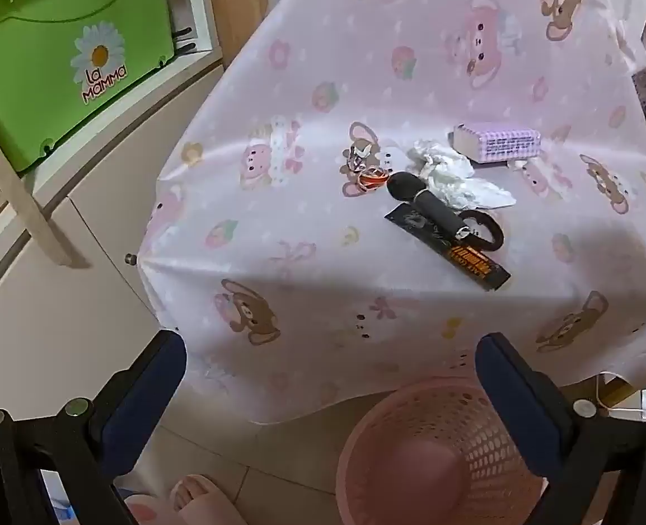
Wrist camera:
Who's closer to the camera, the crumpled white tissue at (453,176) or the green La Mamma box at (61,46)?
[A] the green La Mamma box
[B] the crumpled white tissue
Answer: [B]
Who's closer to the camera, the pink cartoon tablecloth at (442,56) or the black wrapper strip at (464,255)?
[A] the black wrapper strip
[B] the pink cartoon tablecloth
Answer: [A]
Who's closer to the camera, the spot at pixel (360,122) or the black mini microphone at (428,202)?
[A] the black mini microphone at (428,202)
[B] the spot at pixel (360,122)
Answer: [A]
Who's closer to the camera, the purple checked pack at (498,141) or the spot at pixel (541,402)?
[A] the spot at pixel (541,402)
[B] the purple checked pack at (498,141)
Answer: [A]
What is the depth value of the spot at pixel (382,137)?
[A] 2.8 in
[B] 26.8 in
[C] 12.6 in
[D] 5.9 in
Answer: [C]
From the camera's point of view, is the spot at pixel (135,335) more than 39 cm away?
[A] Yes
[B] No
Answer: [A]
